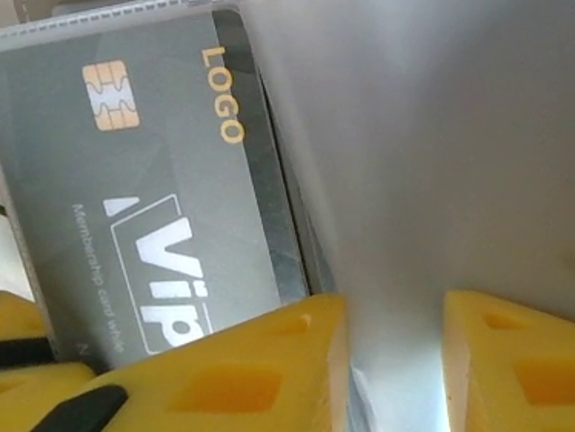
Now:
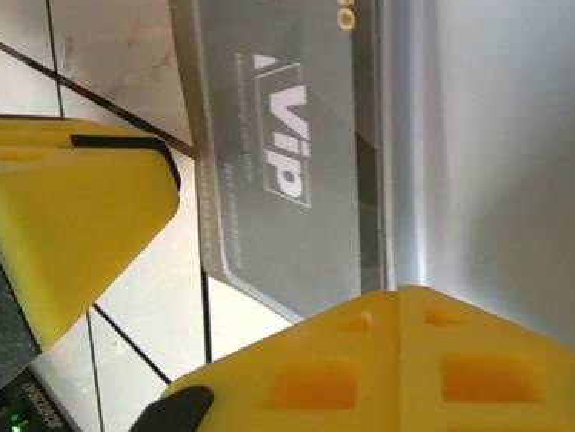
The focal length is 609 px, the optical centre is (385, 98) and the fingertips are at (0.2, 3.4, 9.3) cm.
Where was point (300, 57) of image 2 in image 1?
[175, 187]
